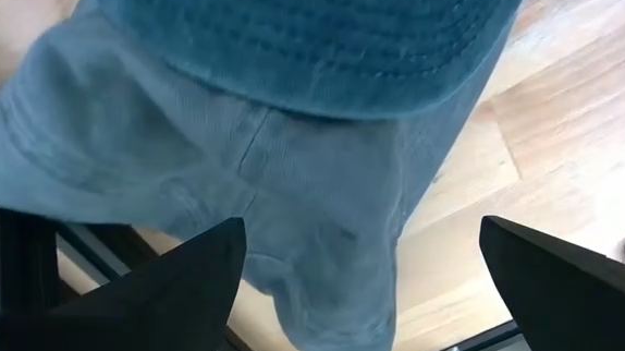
delta to the grey hat located at [336, 41] (gripper frame) (centimetres): 0.7 to the left, 5.4 up and 0.3 forward
